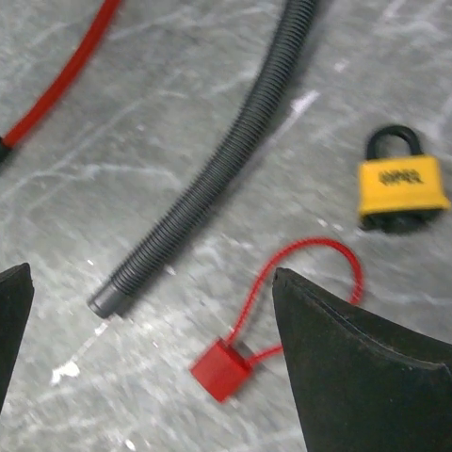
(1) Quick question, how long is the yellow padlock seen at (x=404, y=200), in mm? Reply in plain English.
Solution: Roughly 69 millimetres at its longest.
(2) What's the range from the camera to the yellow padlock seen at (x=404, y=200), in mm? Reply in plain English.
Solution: Close to 244 millimetres.
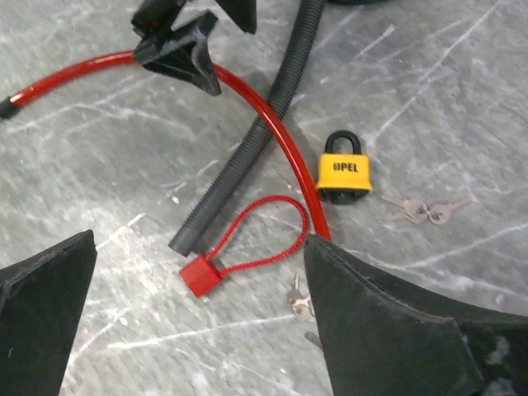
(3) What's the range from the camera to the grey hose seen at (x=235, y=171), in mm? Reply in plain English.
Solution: Close to 360 millimetres.
